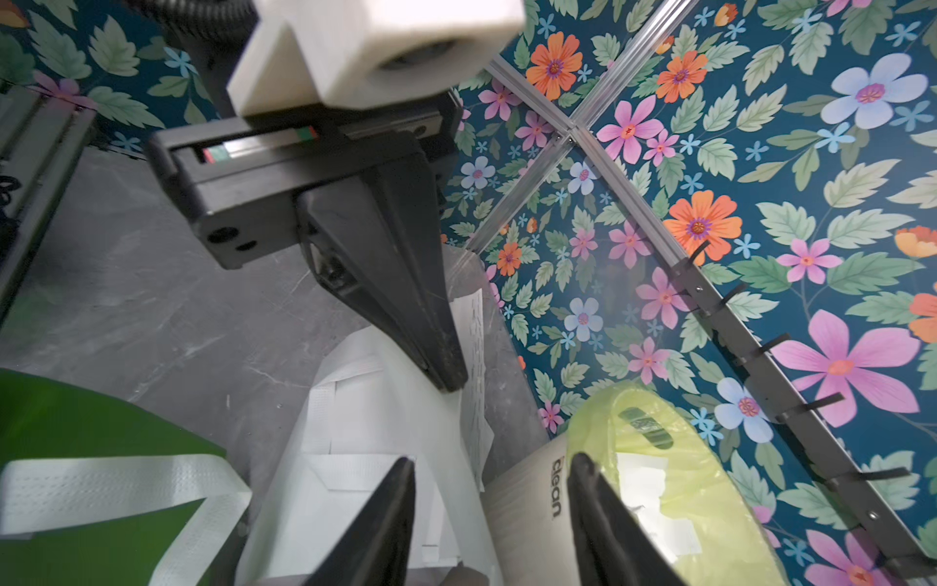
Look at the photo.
The three-part move needed to put the fingertips on the perforated white strap seen at column 151, row 487 is 17.3 cm left, 7.4 cm down and 4.4 cm forward.
